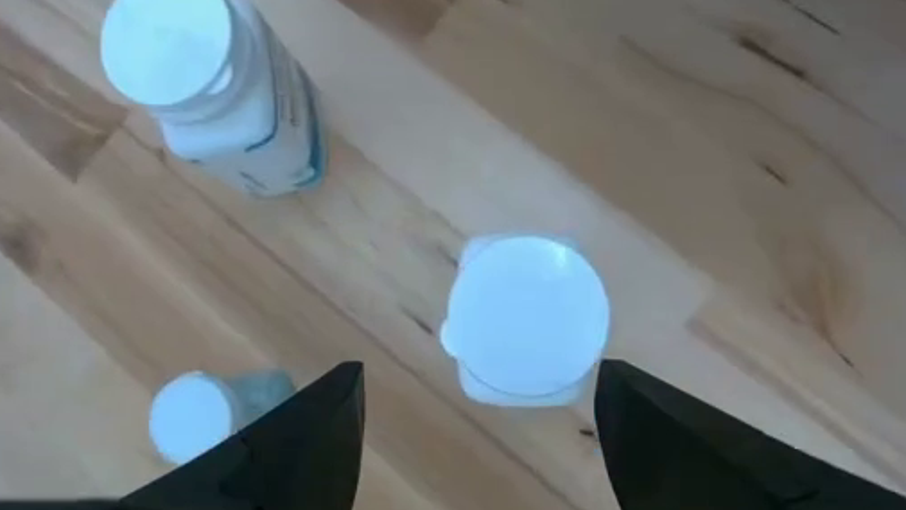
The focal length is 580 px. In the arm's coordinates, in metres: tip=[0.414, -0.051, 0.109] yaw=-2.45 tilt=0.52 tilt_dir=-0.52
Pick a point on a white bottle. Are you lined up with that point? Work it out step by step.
White bottle: pixel (526, 313)
Spot straight below the gripper: (500, 382)
Error right in the image: about 0.006 m
Error up in the image: about 0.017 m
Image right, in the arm's axes = (cos(yaw), sin(yaw)) = (cos(-2.45), sin(-2.45)) = (-0.770, -0.638)
Image up, in the arm's axes = (-sin(yaw), cos(yaw)) = (0.638, -0.770)
Move = error right * image right + error up * image up = 0.006 * (-0.770, -0.638) + 0.017 * (0.638, -0.770) = (0.006, -0.017) m
Goal = tip + move = (0.414, -0.051) + (0.006, -0.017) = (0.420, -0.068) m
Length of the move = sqrt(0.006^2 + (-0.017)^2) = 0.018 m
Lined up (within 0.02 m)? 0.018 < 0.02, so yes
